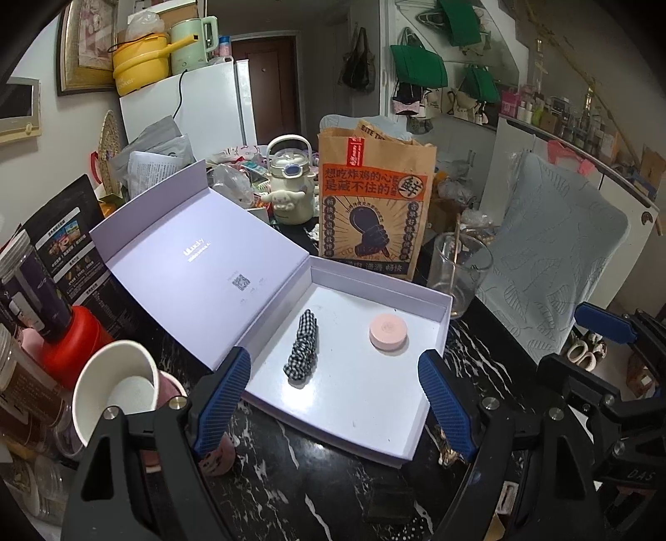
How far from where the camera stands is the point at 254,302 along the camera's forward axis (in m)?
0.306

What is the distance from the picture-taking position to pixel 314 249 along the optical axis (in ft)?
1.616

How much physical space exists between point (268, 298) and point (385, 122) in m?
0.638

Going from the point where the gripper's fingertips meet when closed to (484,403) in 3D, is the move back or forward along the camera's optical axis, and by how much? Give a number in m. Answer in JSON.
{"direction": "back", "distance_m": 0.062}

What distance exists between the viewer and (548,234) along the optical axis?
57.6cm

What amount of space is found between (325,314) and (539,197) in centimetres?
76.8

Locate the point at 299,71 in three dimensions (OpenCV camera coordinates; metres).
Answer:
(-0.466, -2.948, 2.675)

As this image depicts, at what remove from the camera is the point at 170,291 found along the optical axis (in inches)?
10.60

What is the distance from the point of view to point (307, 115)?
3.041 metres

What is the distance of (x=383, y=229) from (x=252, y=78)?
147.24 inches

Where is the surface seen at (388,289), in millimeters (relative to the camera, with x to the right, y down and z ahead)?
(81, 12, 360)

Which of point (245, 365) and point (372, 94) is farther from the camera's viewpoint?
point (372, 94)

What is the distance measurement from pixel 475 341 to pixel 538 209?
23.91 inches

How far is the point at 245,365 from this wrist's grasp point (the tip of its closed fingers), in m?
0.046

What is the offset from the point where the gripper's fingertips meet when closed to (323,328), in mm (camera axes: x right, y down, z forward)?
(-12, 30, 223)

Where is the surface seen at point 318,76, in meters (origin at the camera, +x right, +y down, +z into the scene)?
(-0.166, -2.494, 2.375)

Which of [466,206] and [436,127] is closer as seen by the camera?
[466,206]

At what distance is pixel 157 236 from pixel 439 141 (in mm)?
2303

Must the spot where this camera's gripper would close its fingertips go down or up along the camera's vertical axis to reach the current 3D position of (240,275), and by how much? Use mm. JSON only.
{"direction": "up", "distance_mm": 42}

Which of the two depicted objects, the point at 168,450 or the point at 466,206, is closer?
the point at 168,450

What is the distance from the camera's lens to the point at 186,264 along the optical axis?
0.971 ft

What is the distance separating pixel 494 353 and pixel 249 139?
102.3 centimetres

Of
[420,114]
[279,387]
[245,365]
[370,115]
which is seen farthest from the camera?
[370,115]

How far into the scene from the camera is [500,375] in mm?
283

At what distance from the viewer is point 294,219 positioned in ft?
1.750

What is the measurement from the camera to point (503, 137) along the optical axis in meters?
1.145

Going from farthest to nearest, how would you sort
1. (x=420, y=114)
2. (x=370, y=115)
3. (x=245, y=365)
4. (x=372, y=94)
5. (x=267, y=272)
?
(x=370, y=115) → (x=372, y=94) → (x=420, y=114) → (x=267, y=272) → (x=245, y=365)
